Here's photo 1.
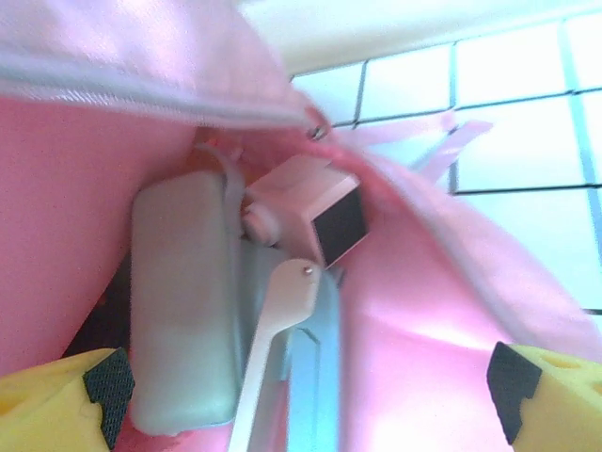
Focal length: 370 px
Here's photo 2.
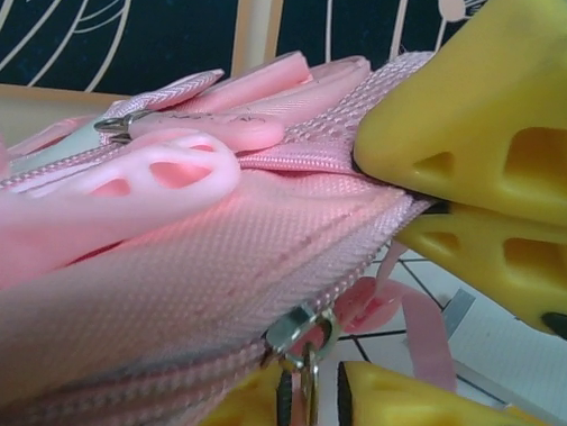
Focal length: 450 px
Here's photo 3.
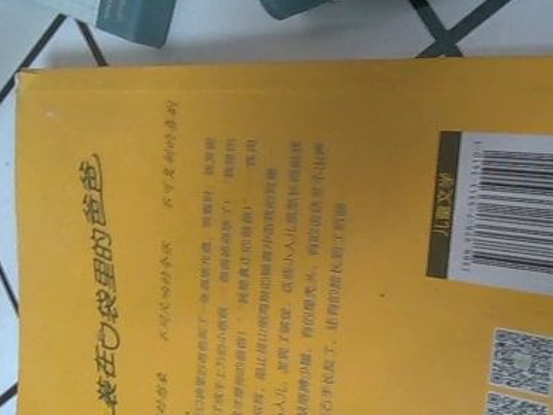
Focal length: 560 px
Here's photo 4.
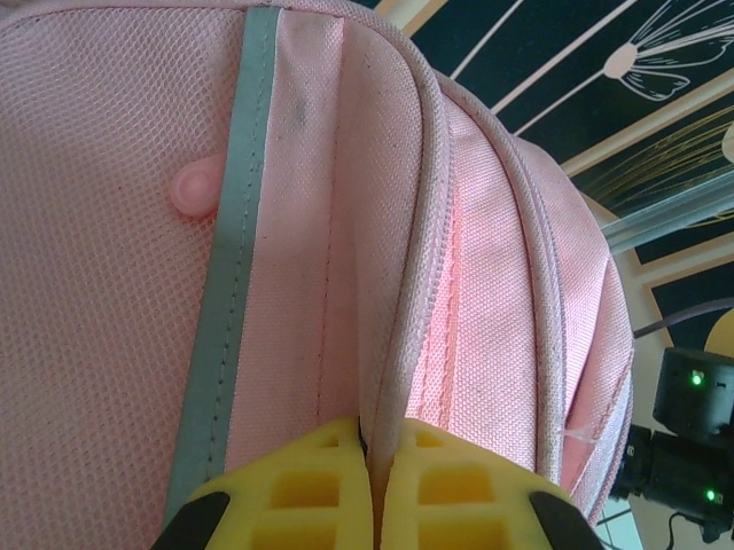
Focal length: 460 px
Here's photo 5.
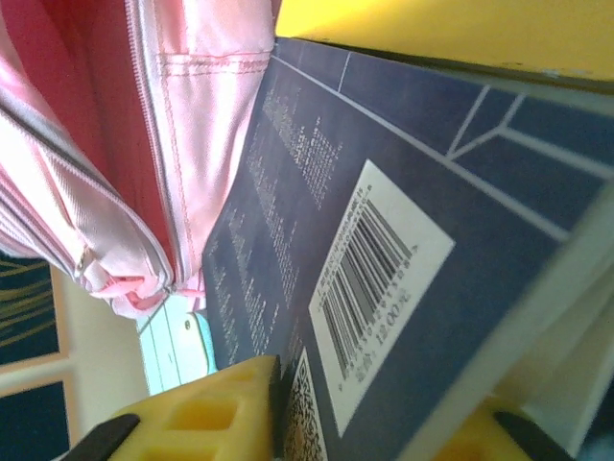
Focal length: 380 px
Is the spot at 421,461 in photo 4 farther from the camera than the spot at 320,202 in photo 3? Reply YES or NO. NO.
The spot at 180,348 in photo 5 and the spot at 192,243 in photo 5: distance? 22.9 cm.
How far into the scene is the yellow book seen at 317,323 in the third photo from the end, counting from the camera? 14.7 cm.
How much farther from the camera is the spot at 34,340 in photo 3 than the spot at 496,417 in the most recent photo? 15.4 cm.
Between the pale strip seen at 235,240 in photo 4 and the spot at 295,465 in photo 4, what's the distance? 6.0 cm.
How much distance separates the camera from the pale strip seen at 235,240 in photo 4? 11.3 cm.
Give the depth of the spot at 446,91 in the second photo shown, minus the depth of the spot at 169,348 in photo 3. -11.4 cm.
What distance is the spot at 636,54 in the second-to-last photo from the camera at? 43.8 cm.
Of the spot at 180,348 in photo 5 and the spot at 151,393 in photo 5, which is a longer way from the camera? The spot at 151,393 in photo 5.
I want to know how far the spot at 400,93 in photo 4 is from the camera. 10.5 cm.
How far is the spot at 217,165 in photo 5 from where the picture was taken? 19.9 cm.
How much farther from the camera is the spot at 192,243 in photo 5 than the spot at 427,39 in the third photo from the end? 8.6 cm.
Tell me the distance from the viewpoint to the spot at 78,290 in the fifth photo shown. 63.8 cm.
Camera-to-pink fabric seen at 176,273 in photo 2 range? 6.0 cm.
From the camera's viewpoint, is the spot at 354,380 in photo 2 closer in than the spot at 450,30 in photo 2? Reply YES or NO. YES.
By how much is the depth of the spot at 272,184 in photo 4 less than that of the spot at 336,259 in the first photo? 17.9 cm.
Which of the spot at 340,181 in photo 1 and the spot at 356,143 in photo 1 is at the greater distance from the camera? The spot at 356,143 in photo 1.
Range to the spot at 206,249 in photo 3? 16.8 cm.
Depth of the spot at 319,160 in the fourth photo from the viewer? 11.7 cm.
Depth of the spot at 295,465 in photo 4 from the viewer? 7.2 cm.
